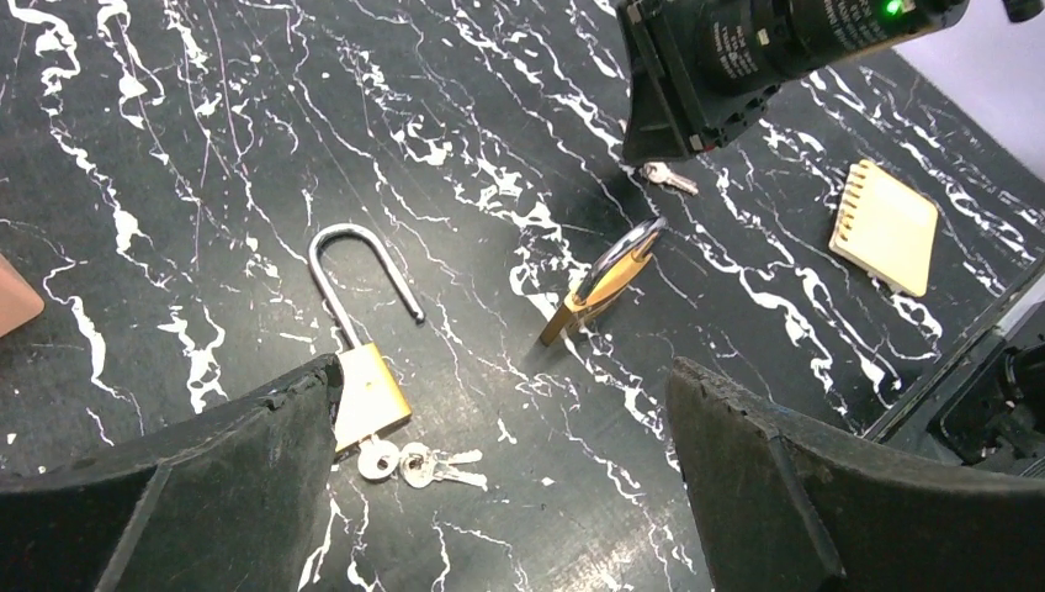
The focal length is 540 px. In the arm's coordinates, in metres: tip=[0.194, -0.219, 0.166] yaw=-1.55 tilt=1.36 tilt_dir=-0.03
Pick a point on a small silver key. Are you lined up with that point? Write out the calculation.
Small silver key: at (666, 179)
Going straight down, the gripper lands at: (442, 465)
Gap right in the picture ≈ 0.156 m
Gap up in the picture ≈ 0.218 m
Picture right, in the arm's axes = (cos(yaw), sin(yaw)) = (cos(-1.55), sin(-1.55)) = (0.021, -1.000)
Picture up, in the arm's axes = (-sin(yaw), cos(yaw)) = (1.000, 0.021)
Move = gap right × picture right + gap up × picture up = 0.156 × (0.021, -1.000) + 0.218 × (1.000, 0.021) = (0.221, -0.151) m
Goal = tip + move = (0.194, -0.219) + (0.221, -0.151) = (0.415, -0.370) m
Distance to move = √(0.221² + (-0.151)²) = 0.268 m
Lined up (within 0.02 m)? 0.268 ≥ 0.02, so no
